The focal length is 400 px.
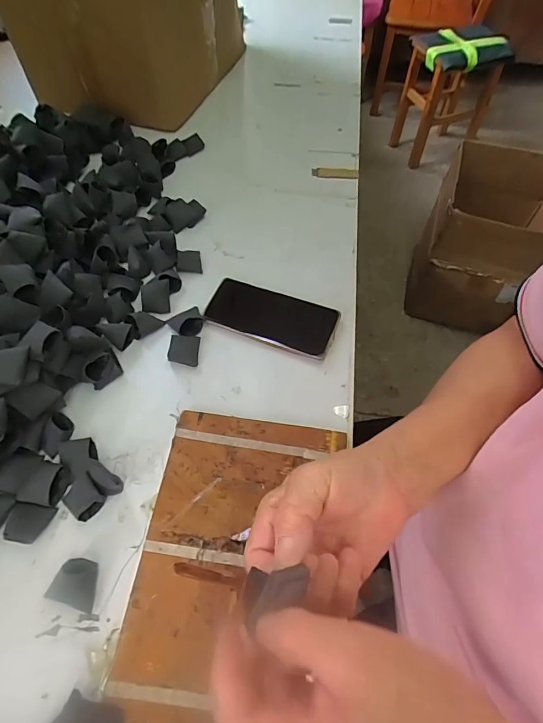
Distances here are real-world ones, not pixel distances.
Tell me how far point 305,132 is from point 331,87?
16.7 cm

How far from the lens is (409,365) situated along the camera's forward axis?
1357 millimetres

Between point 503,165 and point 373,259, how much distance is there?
530mm

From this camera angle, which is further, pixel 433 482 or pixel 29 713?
pixel 29 713

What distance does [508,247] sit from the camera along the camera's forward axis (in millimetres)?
1130

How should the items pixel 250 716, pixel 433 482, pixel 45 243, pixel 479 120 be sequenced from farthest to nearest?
pixel 479 120 → pixel 45 243 → pixel 433 482 → pixel 250 716

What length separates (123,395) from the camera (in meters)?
0.458

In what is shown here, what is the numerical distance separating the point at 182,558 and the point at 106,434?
0.505ft

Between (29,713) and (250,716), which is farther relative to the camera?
(29,713)

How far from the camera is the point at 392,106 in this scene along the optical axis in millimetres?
2147

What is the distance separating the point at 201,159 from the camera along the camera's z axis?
2.296 feet

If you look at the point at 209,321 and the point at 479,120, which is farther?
the point at 479,120

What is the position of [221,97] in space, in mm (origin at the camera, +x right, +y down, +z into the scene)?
(-96, -501, 761)

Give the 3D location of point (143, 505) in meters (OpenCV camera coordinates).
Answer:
(-0.124, 0.139, 0.391)

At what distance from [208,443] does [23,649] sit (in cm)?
22.5

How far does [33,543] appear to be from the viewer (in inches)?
14.73

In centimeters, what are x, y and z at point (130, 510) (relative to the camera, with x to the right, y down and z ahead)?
(-13.8, 14.6, 39.5)

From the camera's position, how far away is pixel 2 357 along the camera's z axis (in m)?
0.392

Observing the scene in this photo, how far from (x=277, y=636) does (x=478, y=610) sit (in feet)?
0.535

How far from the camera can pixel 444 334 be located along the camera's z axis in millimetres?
1449

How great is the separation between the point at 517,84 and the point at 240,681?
90.26 inches

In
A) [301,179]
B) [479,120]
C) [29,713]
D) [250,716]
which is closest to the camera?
[250,716]

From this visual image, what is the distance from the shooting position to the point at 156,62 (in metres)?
0.707
